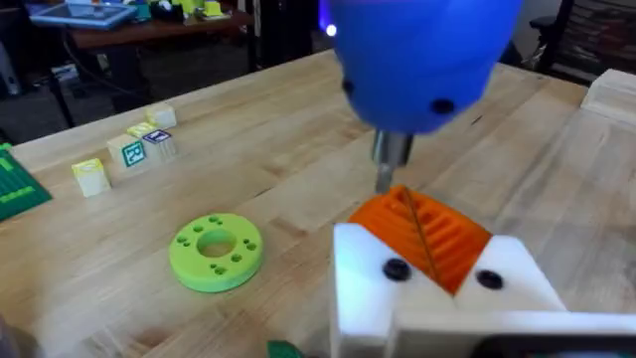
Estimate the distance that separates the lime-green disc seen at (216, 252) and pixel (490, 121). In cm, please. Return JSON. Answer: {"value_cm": 52.8}
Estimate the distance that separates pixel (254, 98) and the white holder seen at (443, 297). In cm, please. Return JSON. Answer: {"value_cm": 61.5}
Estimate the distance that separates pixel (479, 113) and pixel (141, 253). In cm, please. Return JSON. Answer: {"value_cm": 60.0}
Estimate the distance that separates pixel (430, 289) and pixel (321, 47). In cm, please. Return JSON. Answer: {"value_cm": 253.3}
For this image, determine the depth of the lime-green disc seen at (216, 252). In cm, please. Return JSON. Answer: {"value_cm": 37.0}
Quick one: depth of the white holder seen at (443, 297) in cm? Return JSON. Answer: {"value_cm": 10.6}
